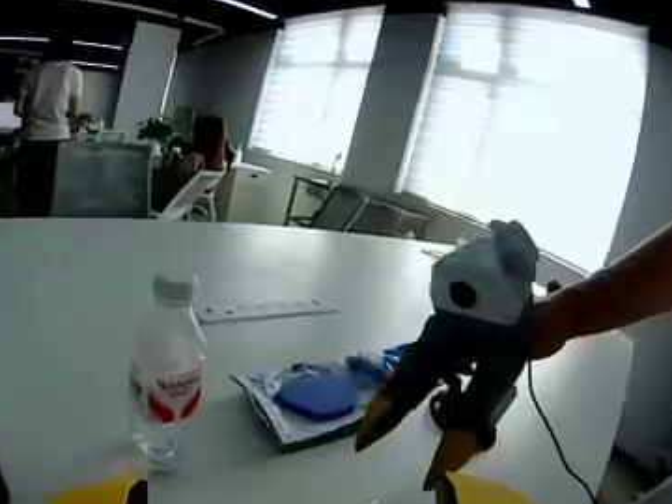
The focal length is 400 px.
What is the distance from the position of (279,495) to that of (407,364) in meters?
0.162

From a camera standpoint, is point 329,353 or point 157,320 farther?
point 329,353

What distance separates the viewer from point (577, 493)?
0.380 meters

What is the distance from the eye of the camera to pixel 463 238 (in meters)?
2.777

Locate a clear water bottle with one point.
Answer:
[167,372]

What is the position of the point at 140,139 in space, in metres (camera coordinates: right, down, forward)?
(-1.833, -1.153, 3.372)

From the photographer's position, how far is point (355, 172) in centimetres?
347.8

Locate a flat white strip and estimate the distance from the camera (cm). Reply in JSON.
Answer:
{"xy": [264, 310], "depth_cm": 66.7}

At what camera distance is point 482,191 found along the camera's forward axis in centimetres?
274.1

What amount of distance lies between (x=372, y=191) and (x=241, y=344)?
9.602 ft

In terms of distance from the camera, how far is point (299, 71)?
4132mm

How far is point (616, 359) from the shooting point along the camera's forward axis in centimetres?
105.3

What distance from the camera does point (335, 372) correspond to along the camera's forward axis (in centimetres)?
51.7

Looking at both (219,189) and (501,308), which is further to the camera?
(219,189)

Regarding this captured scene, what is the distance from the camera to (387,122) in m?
3.264

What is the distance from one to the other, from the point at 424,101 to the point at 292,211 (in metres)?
1.530

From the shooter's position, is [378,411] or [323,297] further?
[323,297]

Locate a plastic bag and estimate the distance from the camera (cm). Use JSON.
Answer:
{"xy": [310, 396], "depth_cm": 44.3}

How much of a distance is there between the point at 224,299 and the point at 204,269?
0.144 metres

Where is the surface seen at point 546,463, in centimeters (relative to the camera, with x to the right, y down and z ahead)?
(30.4, 27.8, 43.4)

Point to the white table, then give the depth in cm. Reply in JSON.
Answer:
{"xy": [58, 294], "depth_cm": 50.2}
